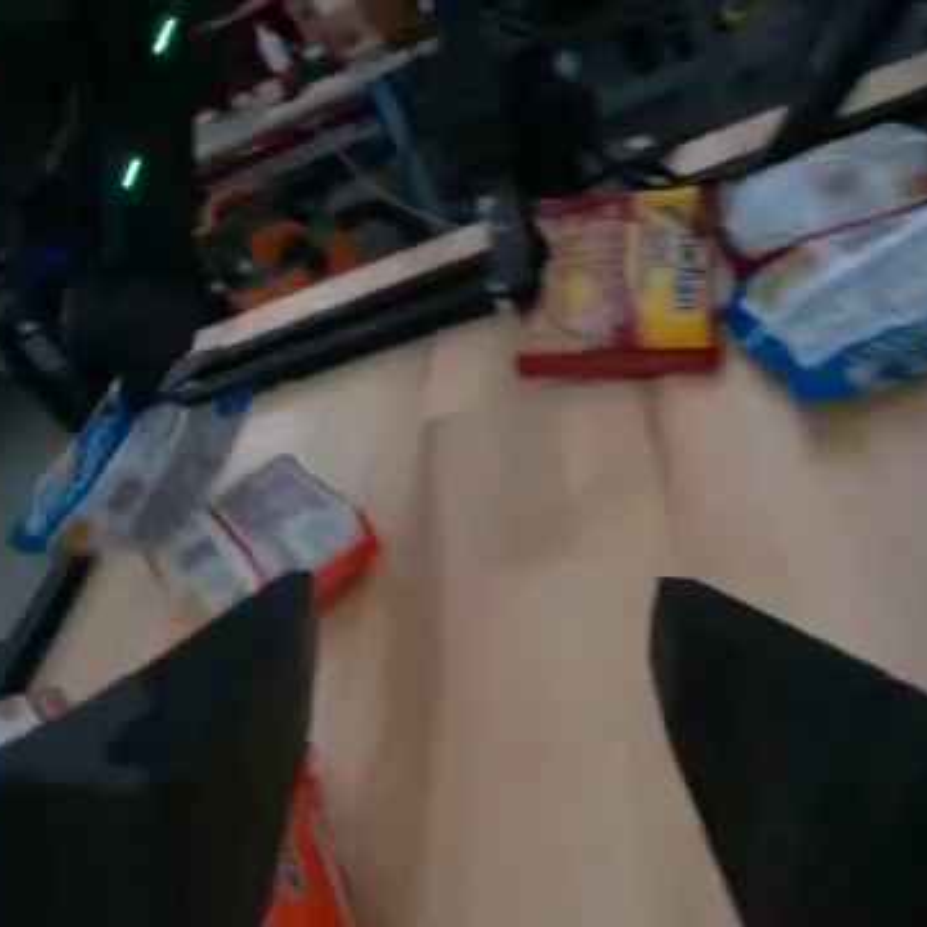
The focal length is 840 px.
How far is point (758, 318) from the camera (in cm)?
44.2
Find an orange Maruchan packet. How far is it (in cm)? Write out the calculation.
Pixel: (619, 323)
Edge pixels: (544, 281), (717, 281)
Apparent span = 717 - 544 = 173 px
Physical span ≈ 10.5 cm
Distance = focal length * physical span / apparent span = 840 * 10.5 / 173 = 51.0 cm
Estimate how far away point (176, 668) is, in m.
0.076
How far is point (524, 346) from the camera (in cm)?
57.0
